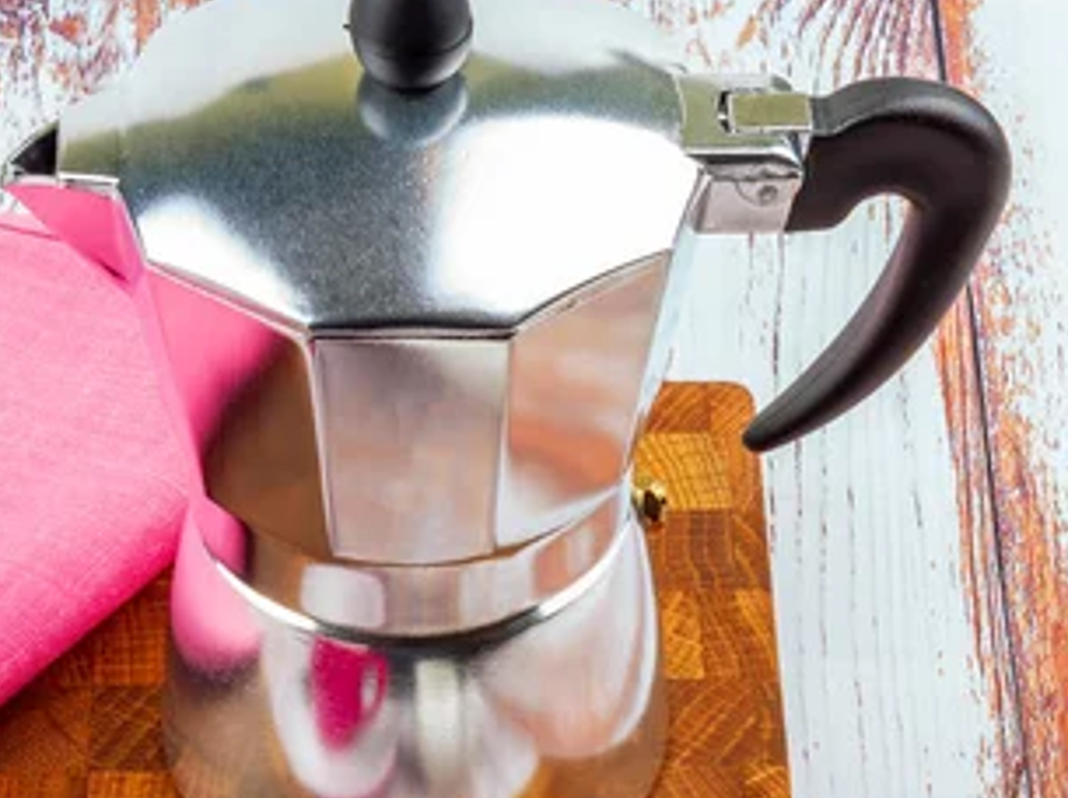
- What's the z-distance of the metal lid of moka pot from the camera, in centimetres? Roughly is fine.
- 78 centimeters.
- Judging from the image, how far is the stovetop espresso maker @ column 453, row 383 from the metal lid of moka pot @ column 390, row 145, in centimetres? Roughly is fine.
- 4 centimeters.
